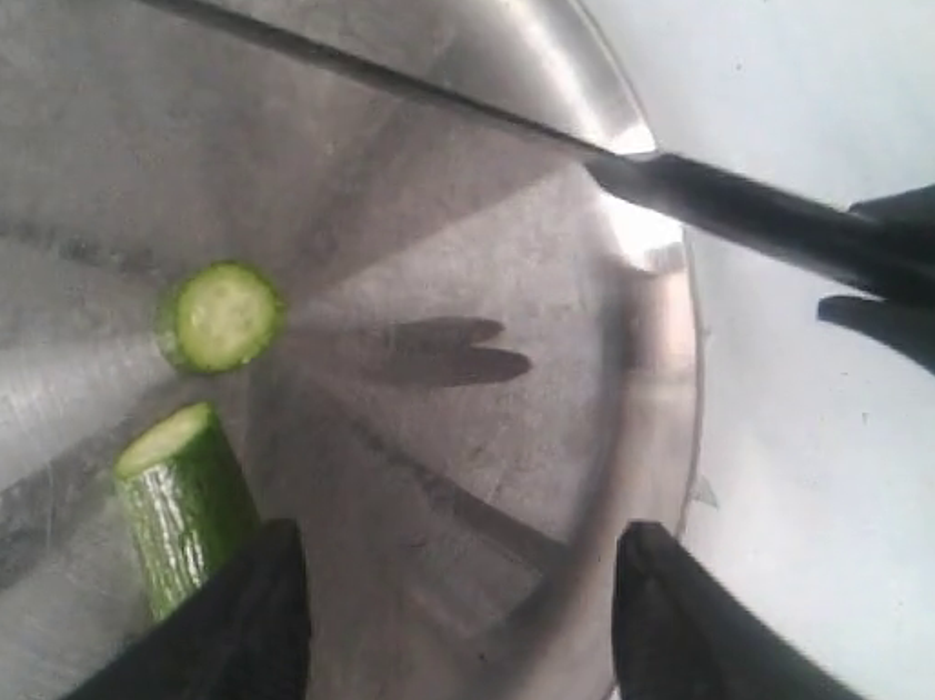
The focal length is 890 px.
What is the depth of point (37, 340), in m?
0.182
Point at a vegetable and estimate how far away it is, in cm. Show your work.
Position in the image: (222, 315)
Edge pixels: (164, 355), (272, 284)
Size in the image = sqrt((272 - 164)**2 + (355 - 284)**2) = 129 px
Actual size ~ 2.8 cm
Depth = focal length * actual size / size in the image = 890 * 2.8 / 129 = 19.3 cm
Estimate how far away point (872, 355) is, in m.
0.304
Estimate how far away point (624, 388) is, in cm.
25.1
